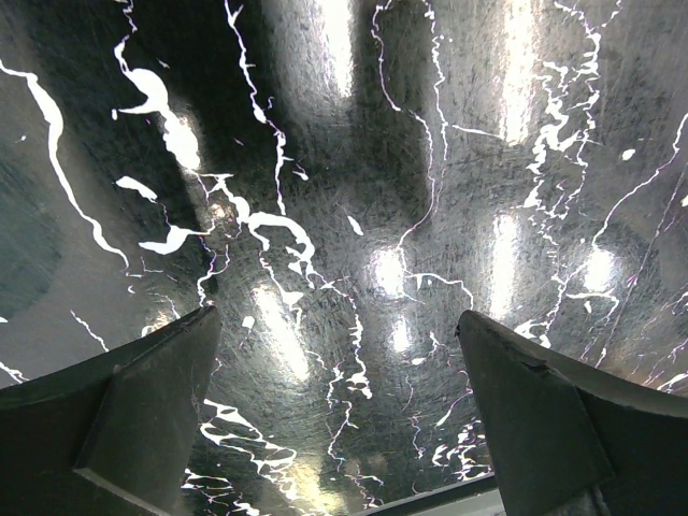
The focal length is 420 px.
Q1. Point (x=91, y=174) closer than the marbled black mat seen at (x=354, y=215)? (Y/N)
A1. Y

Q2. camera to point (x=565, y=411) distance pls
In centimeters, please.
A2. 7.9 cm

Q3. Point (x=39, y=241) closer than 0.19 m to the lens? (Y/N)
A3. Y

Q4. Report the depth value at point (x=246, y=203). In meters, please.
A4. 0.132 m

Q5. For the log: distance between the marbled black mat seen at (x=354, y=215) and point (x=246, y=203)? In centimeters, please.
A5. 3.6 cm

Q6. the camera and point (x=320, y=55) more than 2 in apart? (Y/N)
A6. Y

